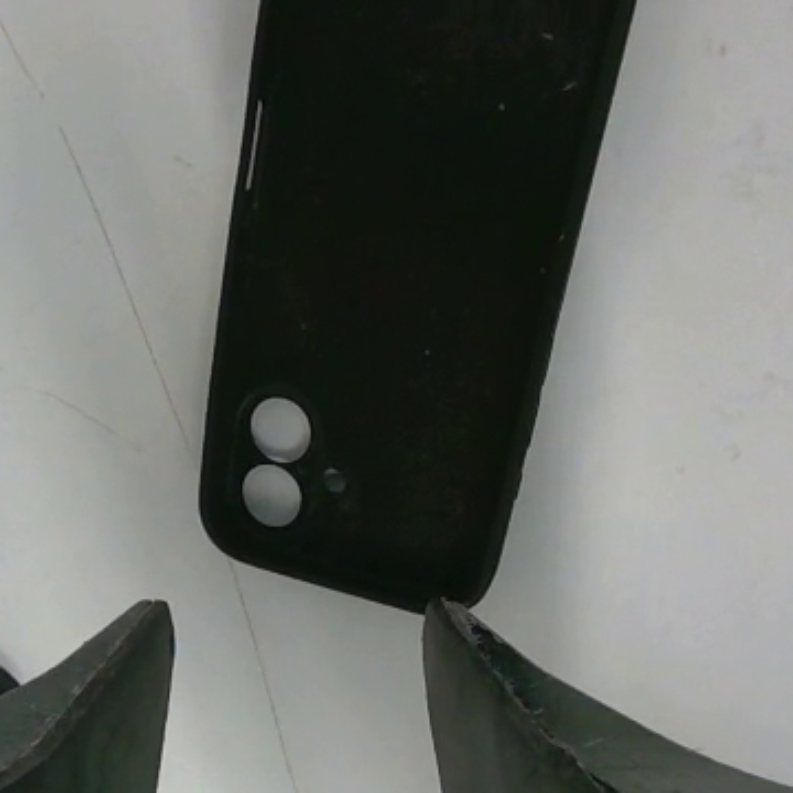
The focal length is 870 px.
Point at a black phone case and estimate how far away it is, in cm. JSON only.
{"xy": [421, 126], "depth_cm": 18.5}
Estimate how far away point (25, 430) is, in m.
0.252
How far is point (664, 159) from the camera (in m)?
0.175
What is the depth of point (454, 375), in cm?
19.5
